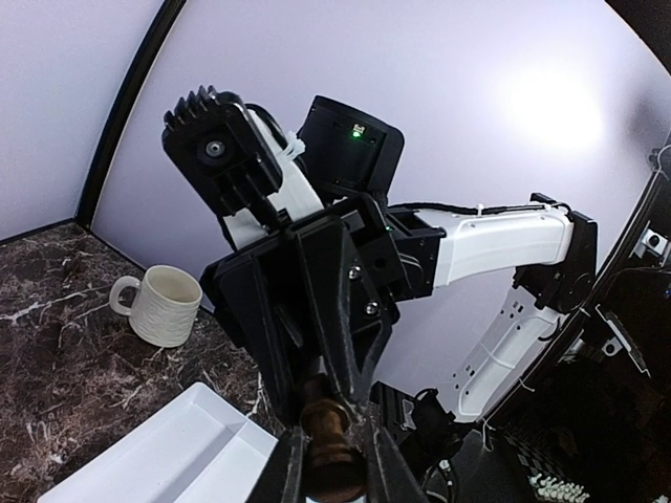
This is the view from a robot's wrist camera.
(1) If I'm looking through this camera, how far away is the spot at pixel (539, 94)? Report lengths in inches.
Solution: Around 21 in.
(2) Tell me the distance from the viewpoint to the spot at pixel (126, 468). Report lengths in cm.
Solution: About 28 cm.
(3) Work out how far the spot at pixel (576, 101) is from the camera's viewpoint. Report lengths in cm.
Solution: Approximately 52 cm.
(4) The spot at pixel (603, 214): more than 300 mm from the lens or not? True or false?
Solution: true
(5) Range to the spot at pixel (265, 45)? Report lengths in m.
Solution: Its depth is about 0.56 m.
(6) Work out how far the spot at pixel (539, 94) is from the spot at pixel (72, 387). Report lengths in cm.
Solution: 83 cm or so.
